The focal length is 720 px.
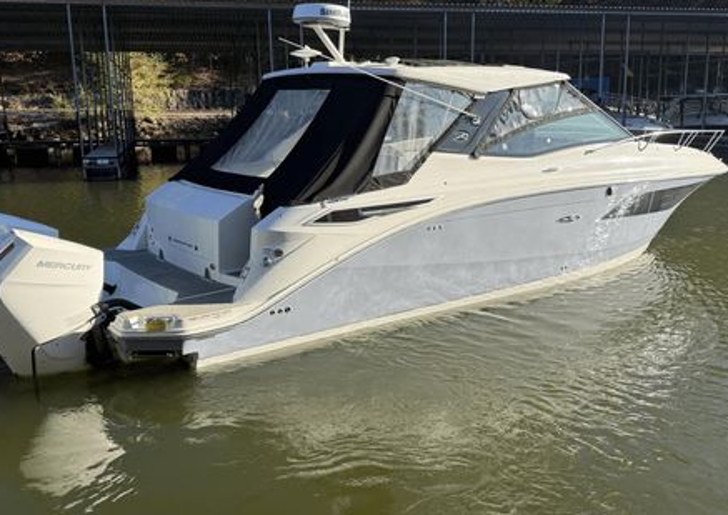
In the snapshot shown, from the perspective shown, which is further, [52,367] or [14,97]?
[14,97]

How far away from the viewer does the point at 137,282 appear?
5.76 m

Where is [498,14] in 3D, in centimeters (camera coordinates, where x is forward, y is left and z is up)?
(1818, -343, 619)

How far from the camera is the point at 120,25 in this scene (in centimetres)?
2058

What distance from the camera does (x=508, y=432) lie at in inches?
181

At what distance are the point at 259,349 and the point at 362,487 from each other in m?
1.78

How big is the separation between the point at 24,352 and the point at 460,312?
3549mm

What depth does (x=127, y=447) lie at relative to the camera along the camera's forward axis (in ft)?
14.6

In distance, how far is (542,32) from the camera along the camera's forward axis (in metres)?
23.3

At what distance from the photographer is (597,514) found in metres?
3.78

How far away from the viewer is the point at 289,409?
486 centimetres

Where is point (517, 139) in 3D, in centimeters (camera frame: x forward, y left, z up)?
(663, -141, 109)

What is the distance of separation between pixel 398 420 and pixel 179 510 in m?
1.54

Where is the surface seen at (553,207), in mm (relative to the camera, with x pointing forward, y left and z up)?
(6705, -1763, 466)

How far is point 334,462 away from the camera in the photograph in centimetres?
426

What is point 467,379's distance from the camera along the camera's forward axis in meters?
5.35

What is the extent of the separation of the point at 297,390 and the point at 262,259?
3.17ft

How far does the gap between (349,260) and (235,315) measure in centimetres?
99

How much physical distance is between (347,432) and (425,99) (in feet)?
9.62

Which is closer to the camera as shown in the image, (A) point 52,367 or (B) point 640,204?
(A) point 52,367

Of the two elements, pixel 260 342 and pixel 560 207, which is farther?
pixel 560 207

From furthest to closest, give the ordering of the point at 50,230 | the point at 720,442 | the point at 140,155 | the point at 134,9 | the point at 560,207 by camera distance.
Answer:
the point at 140,155, the point at 134,9, the point at 560,207, the point at 50,230, the point at 720,442

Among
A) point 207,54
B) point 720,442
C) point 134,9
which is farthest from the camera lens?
point 207,54
